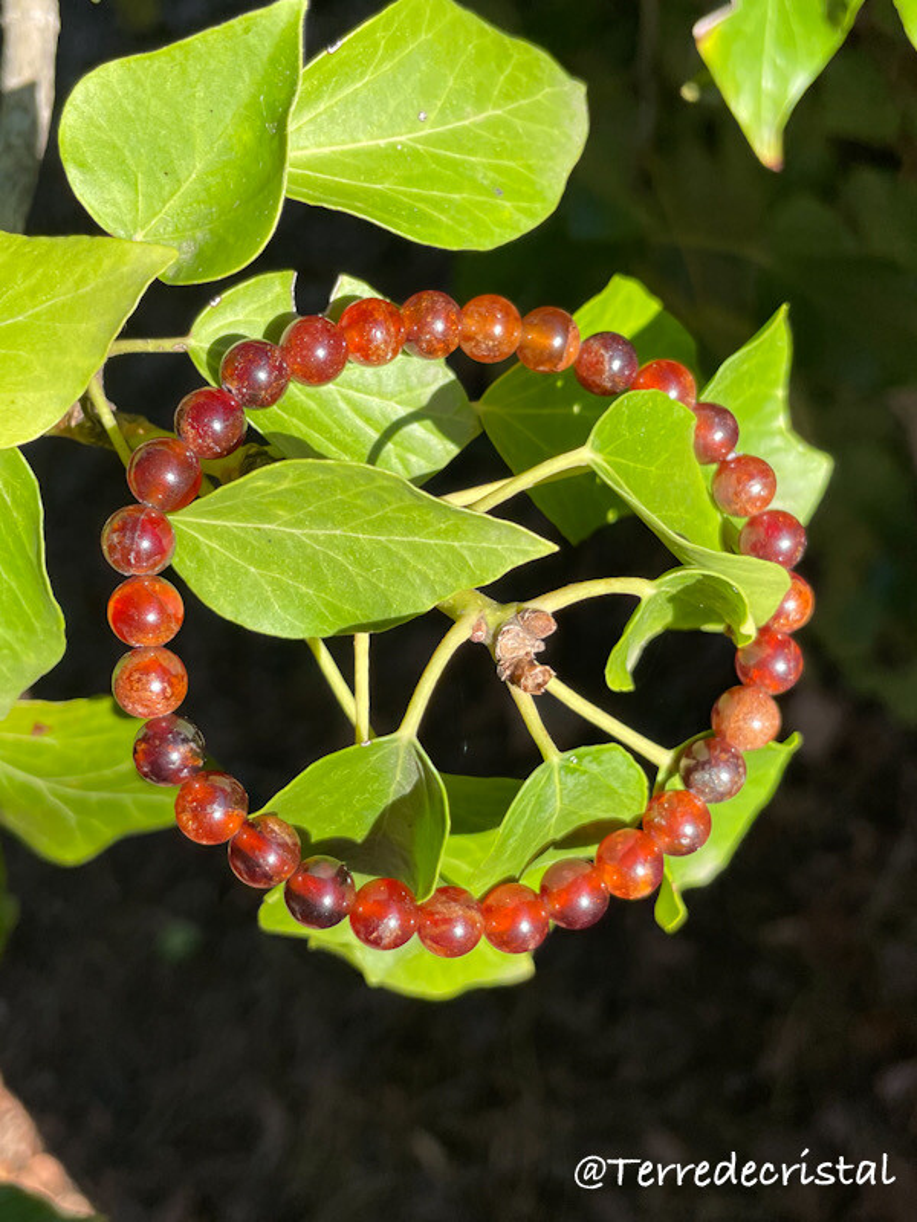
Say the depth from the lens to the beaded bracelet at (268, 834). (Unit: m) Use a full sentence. From the viewpoint of this photo, the beaded bracelet at (268, 834) is 0.155 metres away.
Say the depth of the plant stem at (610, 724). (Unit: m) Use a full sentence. From the viewpoint of this photo, the plant stem at (610, 724) is 0.159 metres away.
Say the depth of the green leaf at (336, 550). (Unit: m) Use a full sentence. From the viewpoint of this photo, the green leaf at (336, 550) is 0.144 metres away.
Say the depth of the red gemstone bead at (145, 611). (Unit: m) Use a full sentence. From the viewpoint of this photo, the red gemstone bead at (145, 611) is 0.154 metres away.
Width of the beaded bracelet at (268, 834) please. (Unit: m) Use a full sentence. The real-world width of the beaded bracelet at (268, 834) is close to 0.060 metres.
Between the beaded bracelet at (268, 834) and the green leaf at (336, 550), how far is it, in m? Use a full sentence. The vector from the green leaf at (336, 550) to the beaded bracelet at (268, 834) has a length of 0.027 metres.
